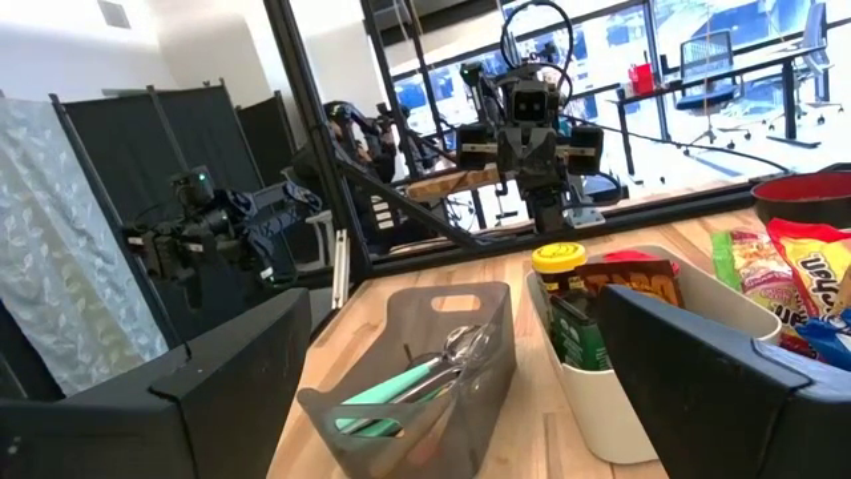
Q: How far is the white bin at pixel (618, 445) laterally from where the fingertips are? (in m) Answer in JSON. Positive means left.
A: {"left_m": -0.123}
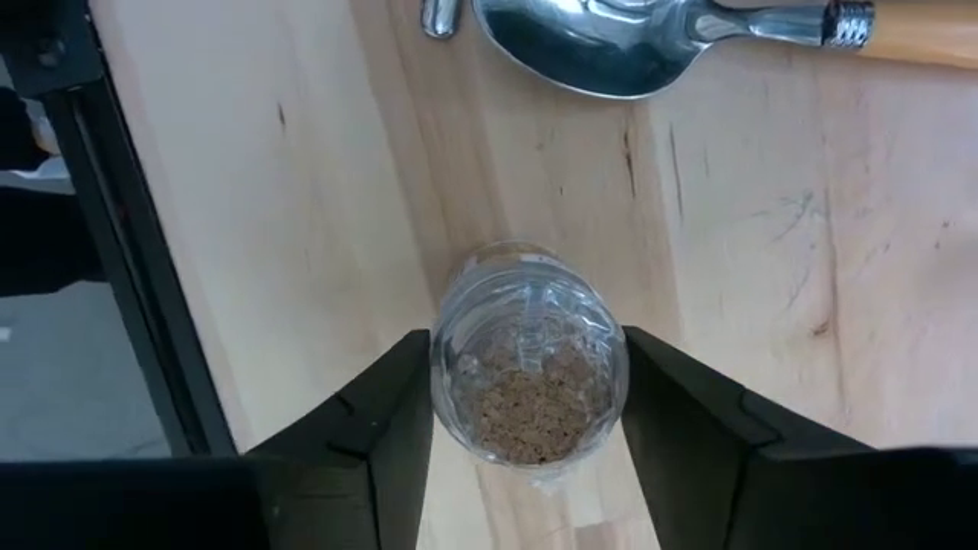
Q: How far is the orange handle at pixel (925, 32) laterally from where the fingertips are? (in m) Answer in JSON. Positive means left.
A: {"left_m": -0.105}
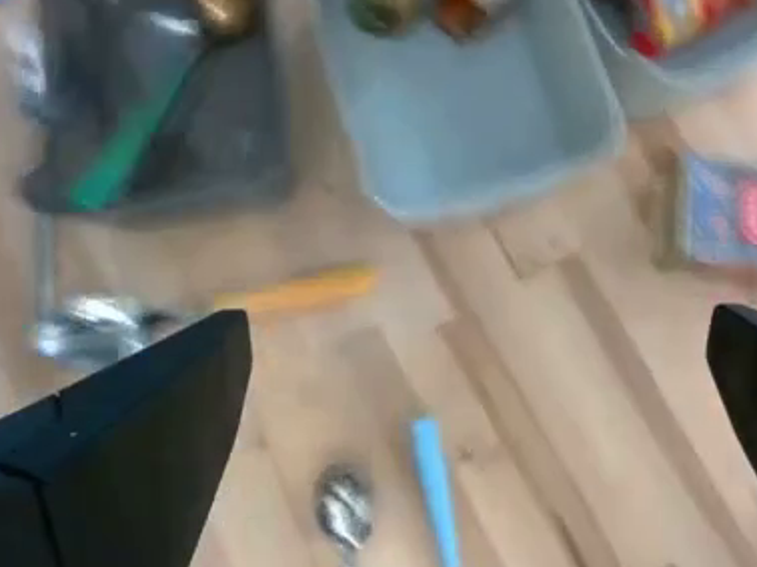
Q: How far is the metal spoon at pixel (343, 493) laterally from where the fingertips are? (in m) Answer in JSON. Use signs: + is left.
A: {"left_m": 0.061}
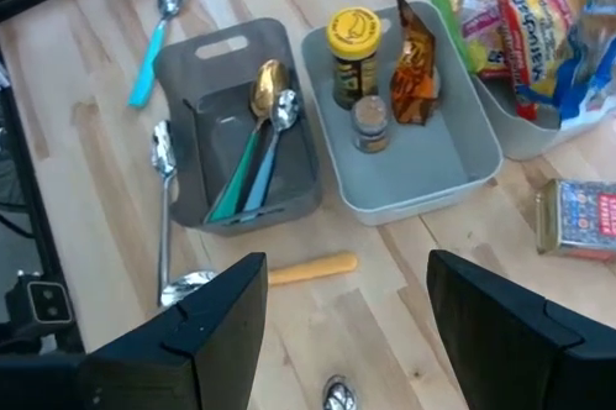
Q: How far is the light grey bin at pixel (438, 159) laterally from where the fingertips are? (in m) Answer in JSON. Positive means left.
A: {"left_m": -0.115}
